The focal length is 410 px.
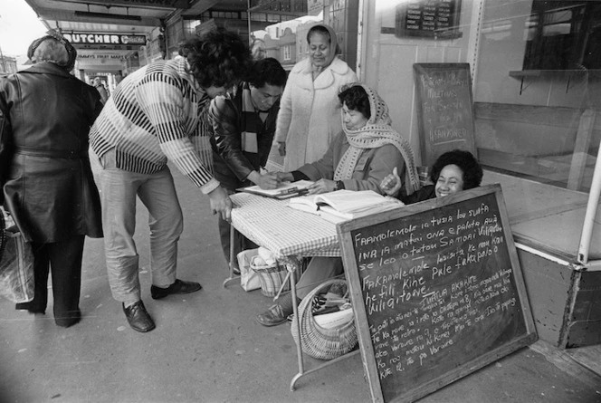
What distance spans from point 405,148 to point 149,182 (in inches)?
55.1

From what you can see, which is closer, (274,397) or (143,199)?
(274,397)

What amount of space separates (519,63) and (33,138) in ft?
12.4

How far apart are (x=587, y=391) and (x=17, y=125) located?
2.86 metres

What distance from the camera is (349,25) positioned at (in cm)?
310

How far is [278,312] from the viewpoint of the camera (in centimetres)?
225

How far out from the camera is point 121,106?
191 cm

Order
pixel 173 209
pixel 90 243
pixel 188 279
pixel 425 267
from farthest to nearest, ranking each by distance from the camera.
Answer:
1. pixel 90 243
2. pixel 188 279
3. pixel 173 209
4. pixel 425 267

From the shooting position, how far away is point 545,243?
199cm

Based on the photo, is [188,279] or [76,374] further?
[188,279]

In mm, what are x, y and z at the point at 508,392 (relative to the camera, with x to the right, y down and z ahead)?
(863, 794, 1702)

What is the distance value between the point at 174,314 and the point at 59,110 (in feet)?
4.10

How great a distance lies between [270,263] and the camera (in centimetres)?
244

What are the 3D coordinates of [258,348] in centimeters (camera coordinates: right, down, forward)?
(-21, 73, 204)

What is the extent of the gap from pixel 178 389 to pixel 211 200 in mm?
842

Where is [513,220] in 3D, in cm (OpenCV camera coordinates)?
(114, 10, 219)

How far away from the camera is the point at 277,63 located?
2354mm

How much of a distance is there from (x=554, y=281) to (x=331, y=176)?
1.26 m

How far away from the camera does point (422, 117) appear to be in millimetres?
3000

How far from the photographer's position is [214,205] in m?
1.92

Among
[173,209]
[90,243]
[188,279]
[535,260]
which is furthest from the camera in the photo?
[90,243]

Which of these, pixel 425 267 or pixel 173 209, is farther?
pixel 173 209

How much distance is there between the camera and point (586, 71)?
3158 mm
